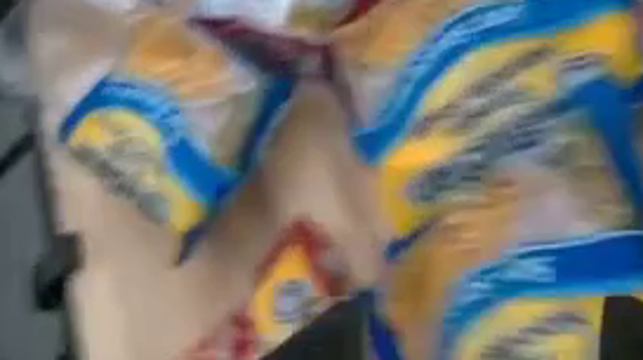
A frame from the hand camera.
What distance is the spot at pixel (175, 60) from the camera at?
Around 16.6 in
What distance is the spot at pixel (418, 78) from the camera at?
Around 12.6 in
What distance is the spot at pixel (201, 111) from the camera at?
Around 15.9 in
